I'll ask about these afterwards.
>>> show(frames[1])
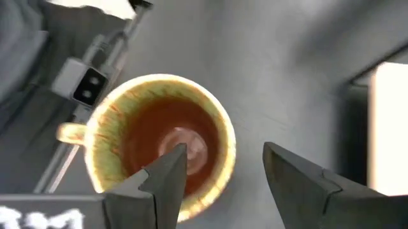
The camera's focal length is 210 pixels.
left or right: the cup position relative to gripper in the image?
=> Left
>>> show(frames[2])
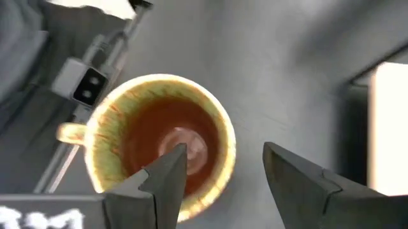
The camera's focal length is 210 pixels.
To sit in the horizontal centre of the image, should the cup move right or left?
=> Right
